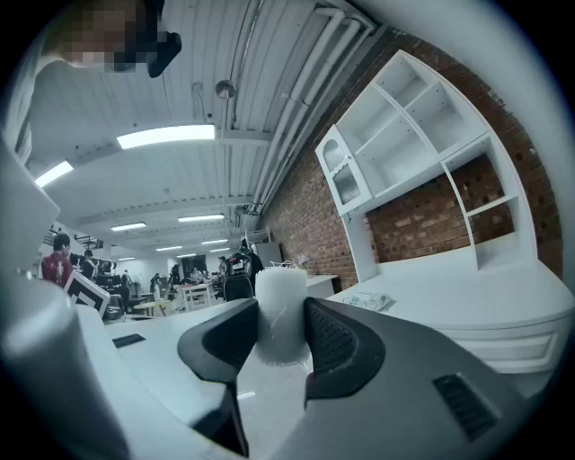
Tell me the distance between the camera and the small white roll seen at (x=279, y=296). around 0.10 meters
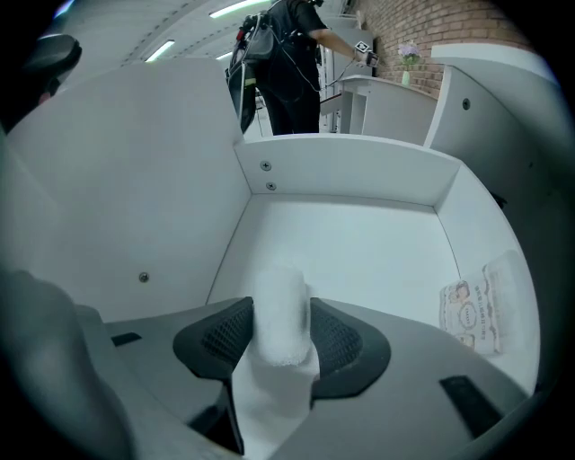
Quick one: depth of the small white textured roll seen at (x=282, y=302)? around 0.10 meters
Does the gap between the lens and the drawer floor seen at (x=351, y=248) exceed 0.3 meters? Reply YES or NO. NO
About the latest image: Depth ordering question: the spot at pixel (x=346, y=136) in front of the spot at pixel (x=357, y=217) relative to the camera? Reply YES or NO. YES
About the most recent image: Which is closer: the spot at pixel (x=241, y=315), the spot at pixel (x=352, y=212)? the spot at pixel (x=241, y=315)
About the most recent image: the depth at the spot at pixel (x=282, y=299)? around 0.10 meters
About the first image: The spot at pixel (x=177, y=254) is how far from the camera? around 3.75 meters
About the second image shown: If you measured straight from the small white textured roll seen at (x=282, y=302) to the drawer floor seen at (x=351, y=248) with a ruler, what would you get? around 0.09 meters
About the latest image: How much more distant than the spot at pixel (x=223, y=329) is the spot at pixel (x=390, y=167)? around 0.06 meters
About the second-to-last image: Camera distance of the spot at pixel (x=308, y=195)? around 1.85 meters
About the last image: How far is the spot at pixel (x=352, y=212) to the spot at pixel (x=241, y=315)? around 0.16 meters
